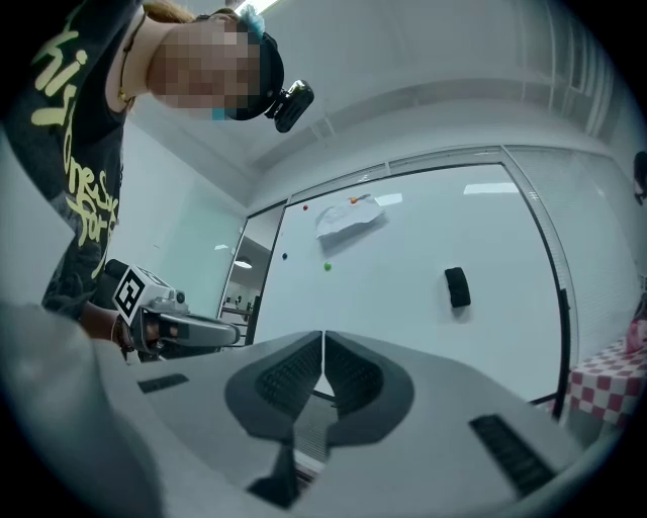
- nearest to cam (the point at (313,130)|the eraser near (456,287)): the eraser near (456,287)
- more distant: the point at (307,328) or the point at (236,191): the point at (236,191)
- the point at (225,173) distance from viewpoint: 177 cm
